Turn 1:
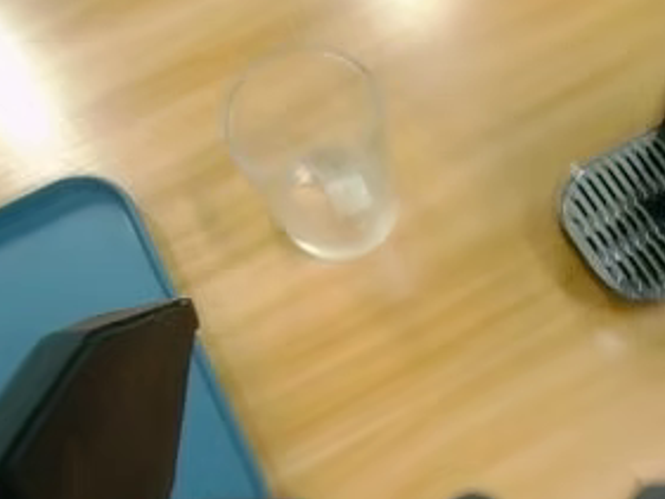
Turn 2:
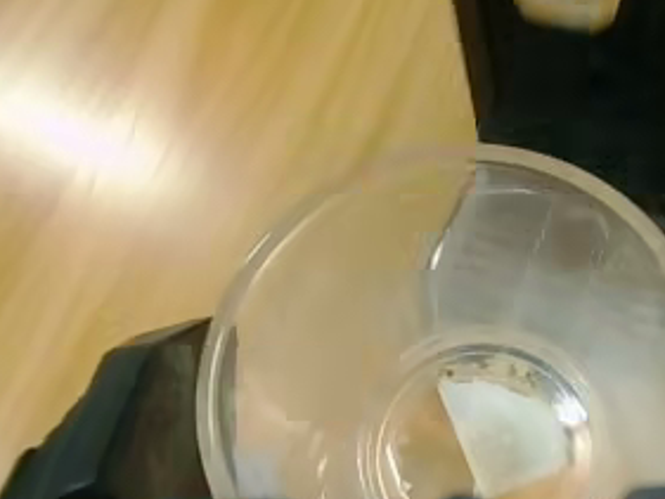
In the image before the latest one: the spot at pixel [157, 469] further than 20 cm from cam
no
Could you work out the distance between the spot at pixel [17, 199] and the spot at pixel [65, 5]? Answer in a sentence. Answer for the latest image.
The straight-line distance between the spot at pixel [17, 199] and the spot at pixel [65, 5] is 10.3 cm.
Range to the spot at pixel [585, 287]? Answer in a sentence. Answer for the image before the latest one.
From where the picture was taken, the spot at pixel [585, 287] is about 35.6 cm away.
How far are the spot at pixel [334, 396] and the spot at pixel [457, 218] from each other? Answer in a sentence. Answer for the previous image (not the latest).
As the crow flies, the spot at pixel [334, 396] to the spot at pixel [457, 218] is 11.8 cm.
